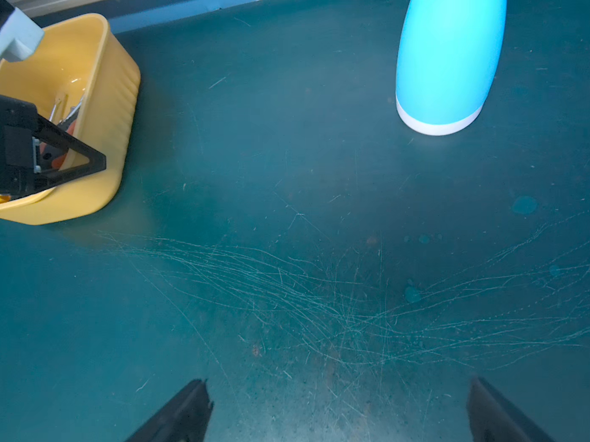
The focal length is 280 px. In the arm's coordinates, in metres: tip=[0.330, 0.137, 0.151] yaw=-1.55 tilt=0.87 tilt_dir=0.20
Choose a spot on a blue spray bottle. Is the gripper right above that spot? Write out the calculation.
Blue spray bottle: pixel (448, 66)
Going straight down, the gripper lands at: (367, 385)
Offset right in the picture ≈ 0.075 m
Offset up in the picture ≈ 0.210 m
Picture right, in the arm's axes = (cos(yaw), sin(yaw)) = (cos(-1.55), sin(-1.55)) = (0.021, -1.000)
Picture up, in the arm's axes = (-sin(yaw), cos(yaw)) = (1.000, 0.021)
Move = offset right × picture right + offset up × picture up = 0.075 × (0.021, -1.000) + 0.210 × (1.000, 0.021) = (0.212, -0.071) m
Goal = tip + move = (0.330, 0.137) + (0.212, -0.071) = (0.542, 0.066) m
Length of the move = √(0.212² + (-0.071)²) = 0.224 m
Lined up (within 0.02 m)? 0.224 ≥ 0.02, so no
